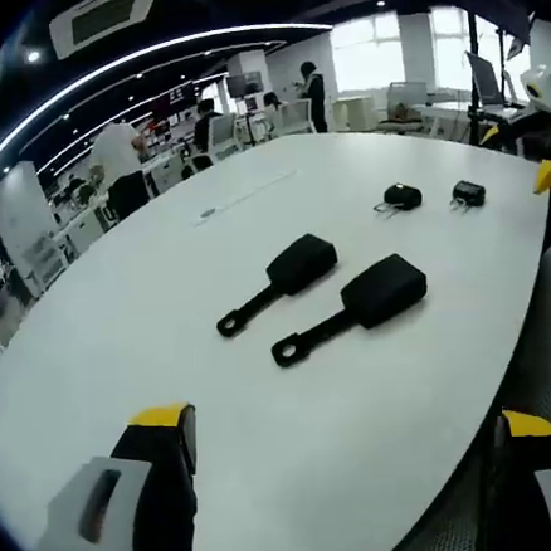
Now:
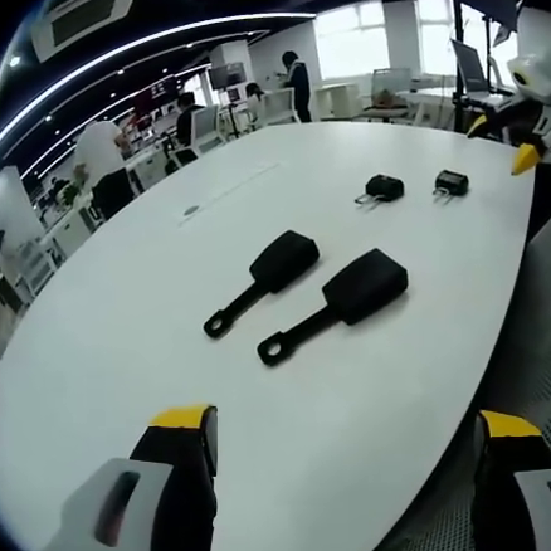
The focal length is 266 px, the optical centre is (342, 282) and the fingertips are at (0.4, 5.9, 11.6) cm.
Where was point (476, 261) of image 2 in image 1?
[492, 269]
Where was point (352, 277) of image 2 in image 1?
[371, 281]
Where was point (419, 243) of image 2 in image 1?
[438, 251]
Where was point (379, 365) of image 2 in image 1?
[394, 370]
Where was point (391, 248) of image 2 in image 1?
[410, 254]
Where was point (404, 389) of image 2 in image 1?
[419, 394]
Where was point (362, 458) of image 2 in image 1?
[372, 463]
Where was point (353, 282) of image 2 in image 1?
[372, 286]
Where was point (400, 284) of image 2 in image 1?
[419, 290]
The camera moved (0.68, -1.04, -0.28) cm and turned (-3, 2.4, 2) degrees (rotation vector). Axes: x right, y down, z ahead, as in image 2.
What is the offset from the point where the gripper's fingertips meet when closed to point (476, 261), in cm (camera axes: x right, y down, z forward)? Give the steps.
Match in image 1: (492, 269)
Lens distortion: too large to triangulate
Depth ~ 28.3 cm
Right of the camera ~ 15.7 cm
Down from the camera ~ -2.5 cm
From the fingertips = (right, down, depth) - fingertips = (15.7, -2.5, 28.3) - (0.4, 5.9, 11.6) = (15.3, -8.4, 16.7) cm
Is that point where the fingertips would close? no
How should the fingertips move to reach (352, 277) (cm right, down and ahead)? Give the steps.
Match in image 1: (371, 281)
Lens distortion: small
With the camera's turn undone = (371, 281) rotated by (3, -2.4, -2) degrees = (360, 266)
Disparity in y = 266 - 277 = -11 px
Pixels from centre = 266 - 282 = -16 px
Depth = (focal length * move down - pixels from centre * move ahead) / disparity = (266 * (-1.04) - (-16) * (-0.28)) / (-11) = (-276.64 - 4.48) / (-11) = -281.12 / (-11) = 25.6 cm
Right of the camera = (x - centre x) * depth / focal length = (352 - 342) * 25.6 / 266 = 1.0 cm
Down from the camera = (y - centre y) * depth / focal length = (277 - 282) * 25.6 / 266 = -0.5 cm
From the fingertips = (right, down, depth) - fingertips = (1.0, -0.5, 25.6) - (0.4, 5.9, 11.6) = (0.6, -6.4, 14.0) cm
Is that point where the fingertips would close? no
